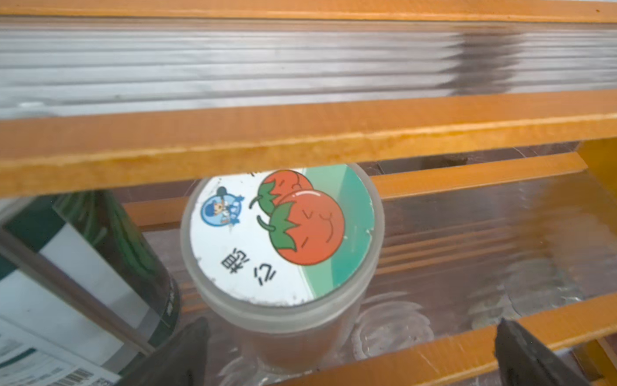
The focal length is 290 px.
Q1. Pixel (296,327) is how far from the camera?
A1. 4.4 in.

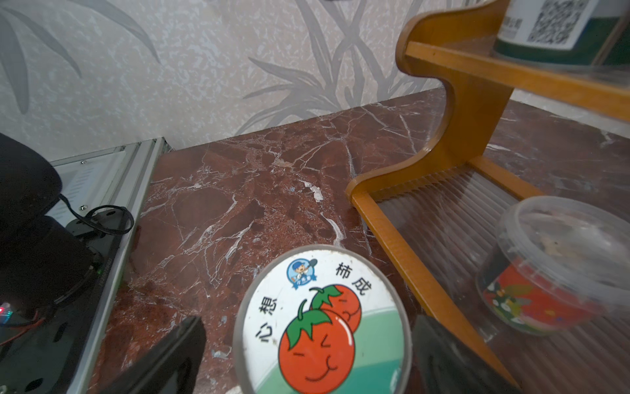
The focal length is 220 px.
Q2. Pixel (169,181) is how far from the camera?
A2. 13.9 in.

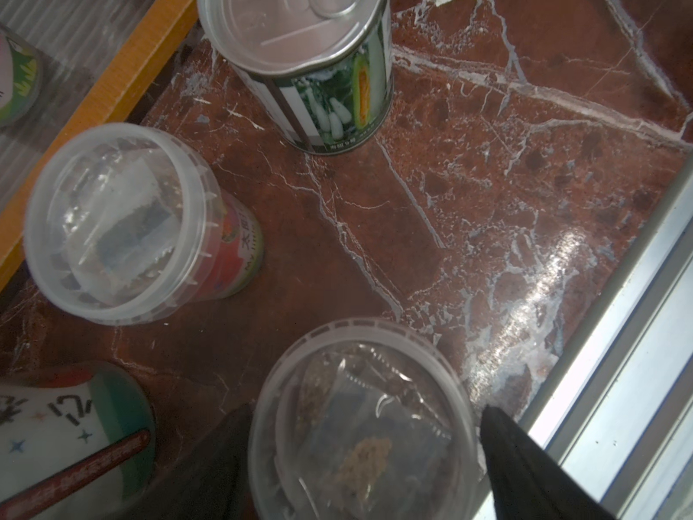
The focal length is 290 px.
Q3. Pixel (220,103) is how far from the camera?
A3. 7.1 in.

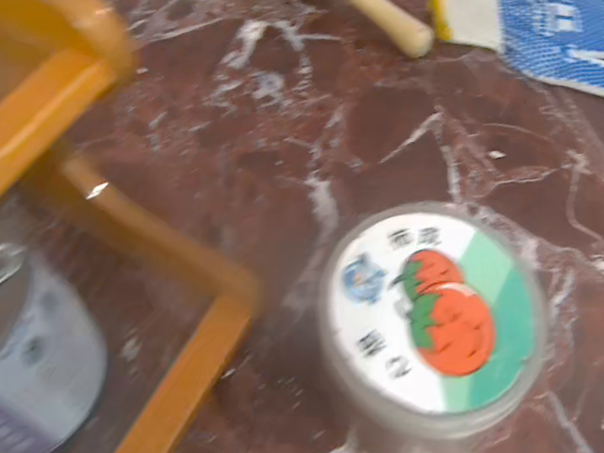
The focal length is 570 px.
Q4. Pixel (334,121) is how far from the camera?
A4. 14.8 in.

